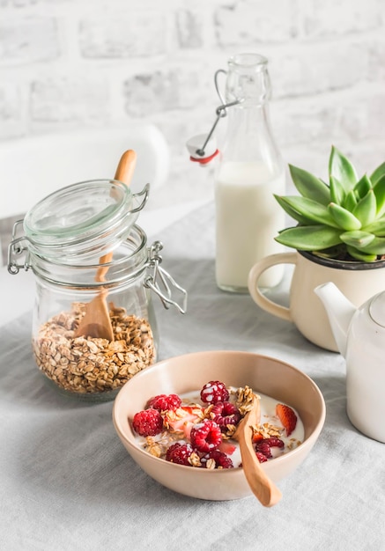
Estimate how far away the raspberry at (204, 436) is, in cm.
64.9
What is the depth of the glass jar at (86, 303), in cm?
77.4
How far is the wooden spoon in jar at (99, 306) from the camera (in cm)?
77.4
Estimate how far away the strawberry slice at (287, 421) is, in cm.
69.6
